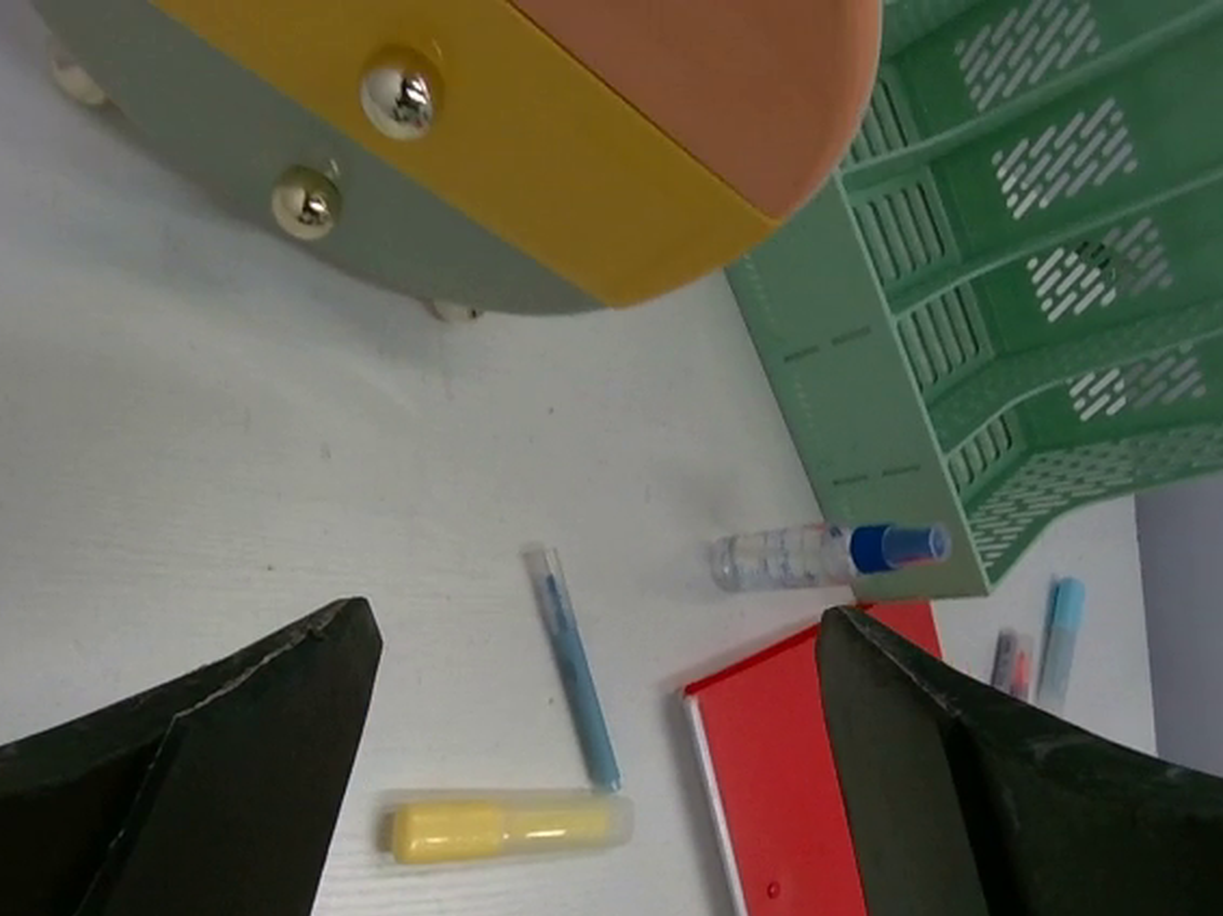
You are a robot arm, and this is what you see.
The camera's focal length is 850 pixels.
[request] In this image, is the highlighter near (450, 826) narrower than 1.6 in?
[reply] yep
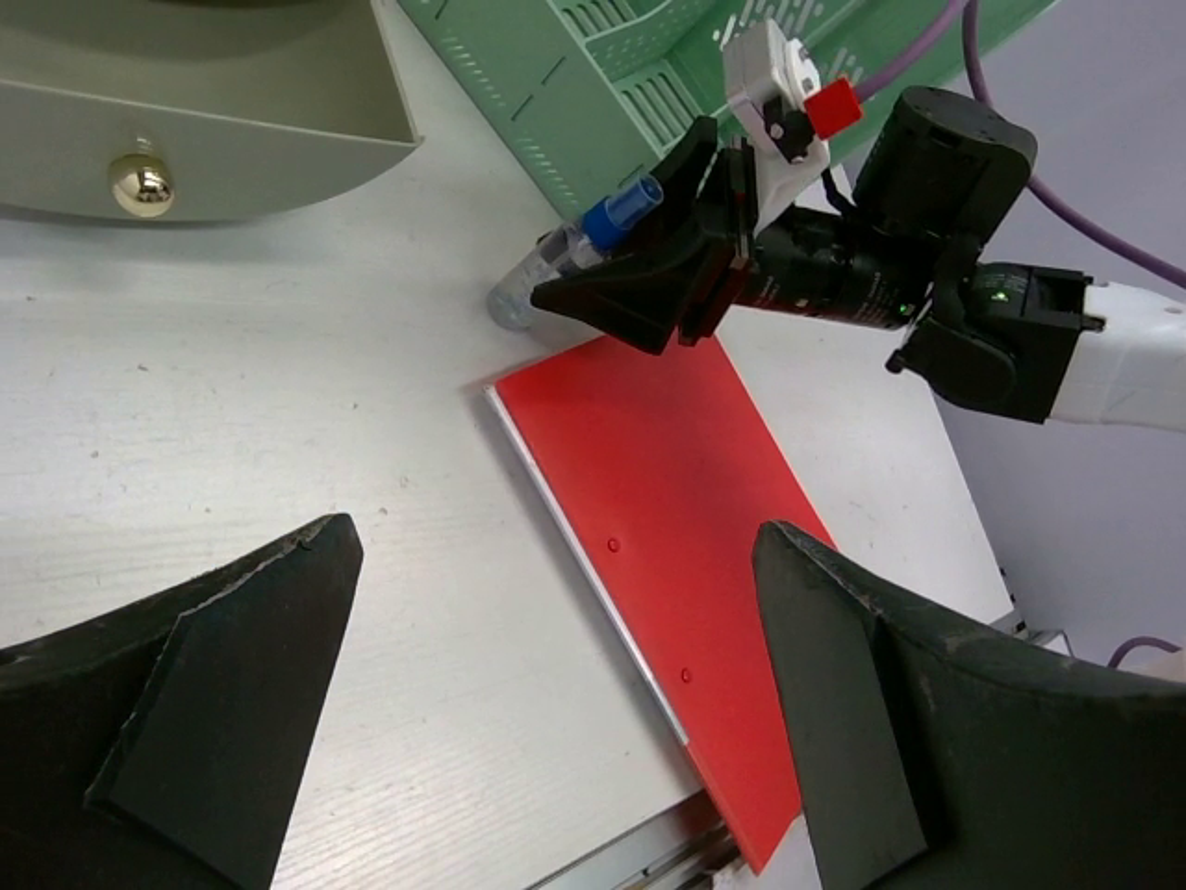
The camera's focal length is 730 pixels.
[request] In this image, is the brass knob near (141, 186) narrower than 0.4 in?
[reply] nope
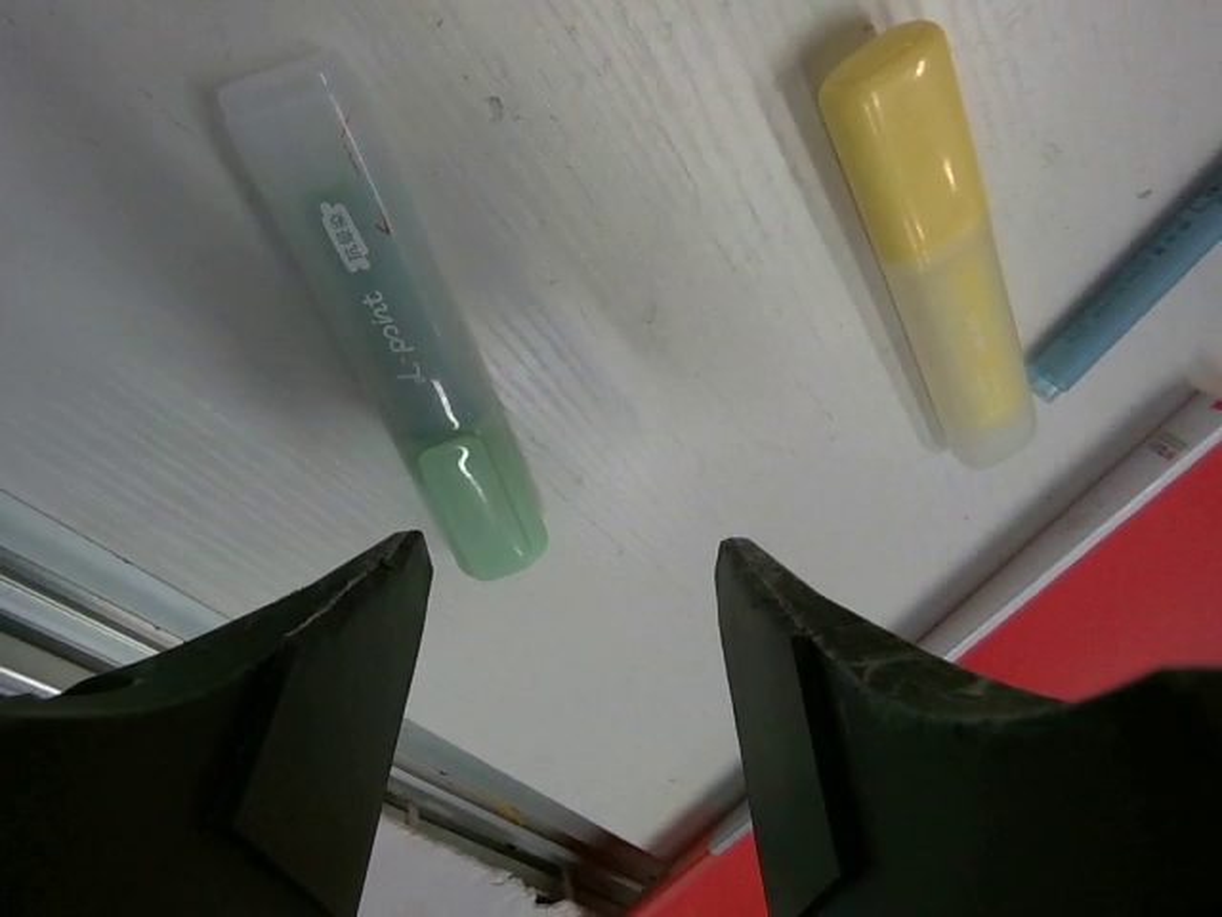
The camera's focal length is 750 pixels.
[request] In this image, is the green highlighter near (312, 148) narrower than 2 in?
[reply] yep
